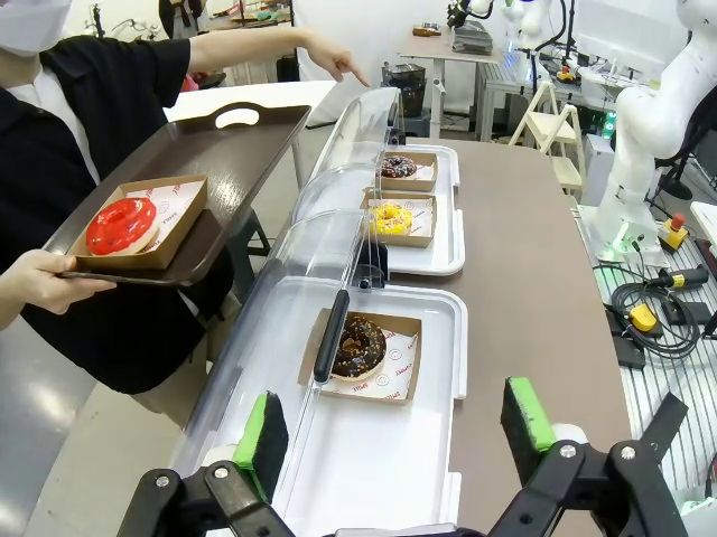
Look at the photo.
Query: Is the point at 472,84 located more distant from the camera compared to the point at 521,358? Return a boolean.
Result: True
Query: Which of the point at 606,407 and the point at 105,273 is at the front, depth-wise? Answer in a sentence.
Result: The point at 105,273 is closest.
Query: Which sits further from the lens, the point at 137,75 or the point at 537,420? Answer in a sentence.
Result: I think the point at 137,75.
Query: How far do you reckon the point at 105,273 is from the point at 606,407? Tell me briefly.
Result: roughly 63.5 cm
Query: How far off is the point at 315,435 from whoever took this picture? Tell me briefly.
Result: 46.5 cm, roughly.
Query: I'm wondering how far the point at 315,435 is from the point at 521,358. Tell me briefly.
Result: Close to 30.1 cm.
